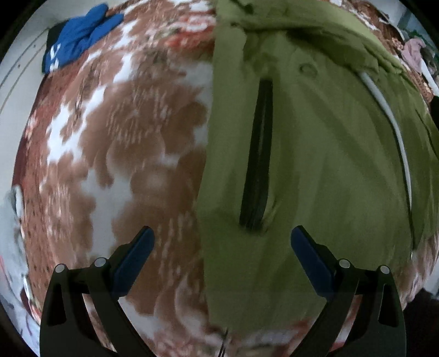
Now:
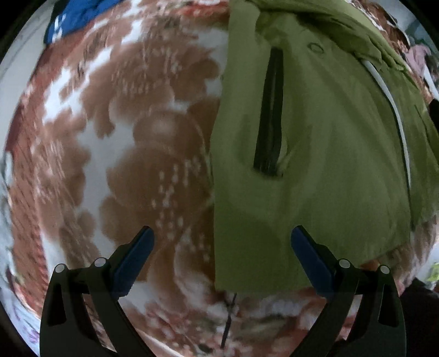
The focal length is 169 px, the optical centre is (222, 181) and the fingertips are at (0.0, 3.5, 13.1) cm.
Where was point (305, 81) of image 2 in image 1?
[295, 113]
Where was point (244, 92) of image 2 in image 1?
[230, 142]
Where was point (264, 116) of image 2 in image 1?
[252, 162]
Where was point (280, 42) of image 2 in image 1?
[269, 71]
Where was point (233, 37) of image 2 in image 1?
[217, 75]
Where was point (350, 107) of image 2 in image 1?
[345, 135]
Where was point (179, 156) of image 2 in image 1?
[173, 211]
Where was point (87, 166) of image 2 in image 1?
[93, 214]
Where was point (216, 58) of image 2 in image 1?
[203, 99]
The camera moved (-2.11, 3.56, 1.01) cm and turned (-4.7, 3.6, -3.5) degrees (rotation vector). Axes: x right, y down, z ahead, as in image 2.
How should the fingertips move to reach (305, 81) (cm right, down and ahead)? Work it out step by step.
Same point in image 1: (295, 113)
Lens distortion: too large to triangulate
Depth ≈ 15.8 cm
Right of the camera ≈ 9.9 cm
Down from the camera ≈ -12.0 cm
Offset = (right, down, depth) - fingertips = (9.9, -12.0, 15.8) - (0.0, 3.5, 13.1) = (9.9, -15.5, 2.7) cm
Between the fingers? no
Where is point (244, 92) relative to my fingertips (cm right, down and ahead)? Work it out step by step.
Same point in image 1: (230, 142)
Lens distortion: too large to triangulate
Depth ≈ 14.8 cm
Right of the camera ≈ 2.1 cm
Down from the camera ≈ -8.7 cm
Offset = (right, down, depth) - fingertips = (2.1, -8.7, 14.8) - (0.0, 3.5, 13.1) = (2.1, -12.2, 1.7) cm
Between the fingers? no
